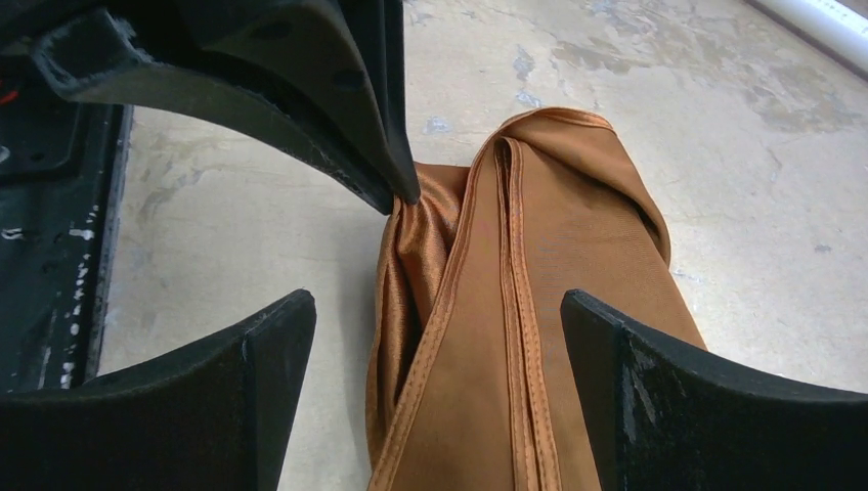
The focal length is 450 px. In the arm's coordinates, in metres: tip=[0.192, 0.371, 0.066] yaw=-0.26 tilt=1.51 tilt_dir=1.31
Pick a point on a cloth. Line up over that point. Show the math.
Cloth: pixel (531, 225)
Where the gripper would land: (434, 331)
Offset right in the picture ≈ 0.048 m
Offset up in the picture ≈ 0.067 m
Picture right, in the arm's axes = (cos(yaw), sin(yaw)) = (cos(-0.26), sin(-0.26)) = (0.966, -0.257)
Picture up, in the arm's axes = (-sin(yaw), cos(yaw)) = (0.257, 0.966)
Move = offset right × picture right + offset up × picture up = 0.048 × (0.966, -0.257) + 0.067 × (0.257, 0.966) = (0.064, 0.052) m
Goal = tip + move = (0.192, 0.371) + (0.064, 0.052) = (0.256, 0.423) m
Distance to move = √(0.064² + 0.052²) = 0.082 m
Lined up to begin with (within 0.02 m)? 0.082 ≥ 0.02, so no
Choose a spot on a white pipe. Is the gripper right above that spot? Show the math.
White pipe: pixel (844, 33)
Where the gripper would land: (434, 331)
Offset right in the picture ≈ 0.309 m
Offset up in the picture ≈ 0.255 m
Picture right, in the arm's axes = (cos(yaw), sin(yaw)) = (cos(-0.26), sin(-0.26)) = (0.966, -0.257)
Picture up, in the arm's axes = (-sin(yaw), cos(yaw)) = (0.257, 0.966)
Move = offset right × picture right + offset up × picture up = 0.309 × (0.966, -0.257) + 0.255 × (0.257, 0.966) = (0.364, 0.167) m
Goal = tip + move = (0.192, 0.371) + (0.364, 0.167) = (0.556, 0.538) m
Distance to move = √(0.364² + 0.167²) = 0.400 m
Lined up (within 0.02 m)? 0.400 ≥ 0.02, so no
